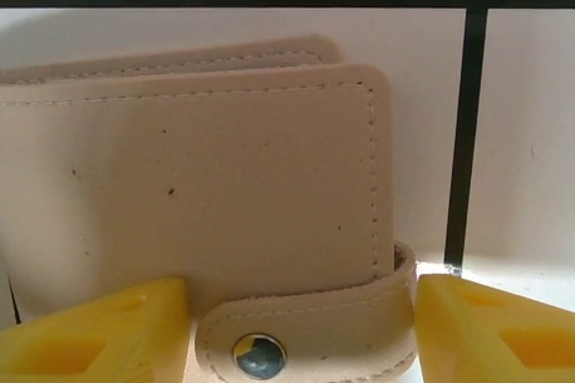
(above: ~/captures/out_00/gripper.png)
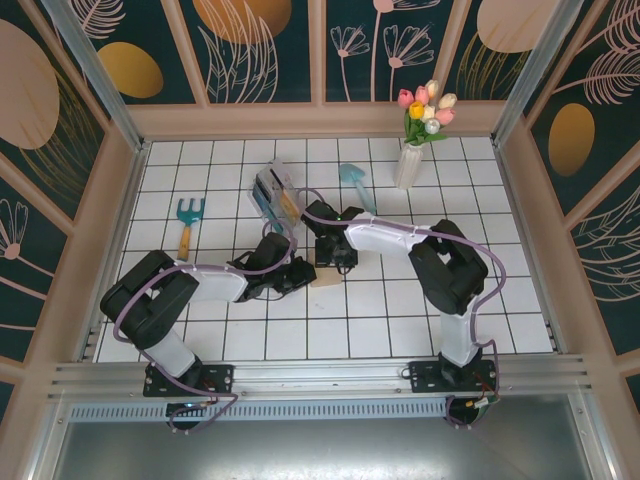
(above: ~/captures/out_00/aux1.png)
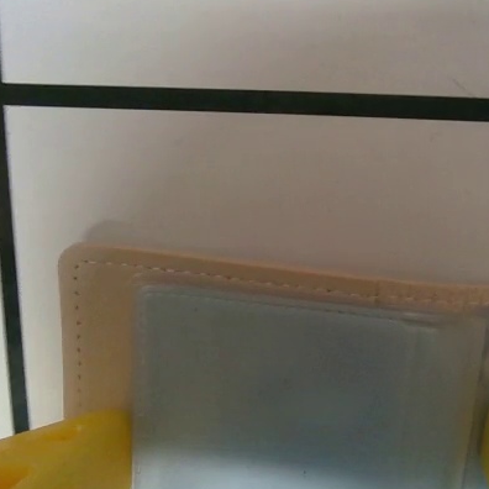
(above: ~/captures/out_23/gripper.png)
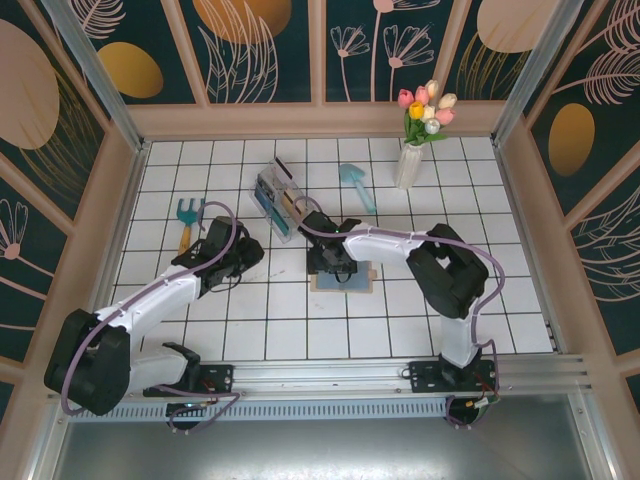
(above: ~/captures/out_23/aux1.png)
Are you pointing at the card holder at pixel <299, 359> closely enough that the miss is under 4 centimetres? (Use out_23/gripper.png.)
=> Yes.
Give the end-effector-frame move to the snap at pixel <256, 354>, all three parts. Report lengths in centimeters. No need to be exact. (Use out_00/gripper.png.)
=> 1 centimetre left, 0 centimetres down, 1 centimetre back.
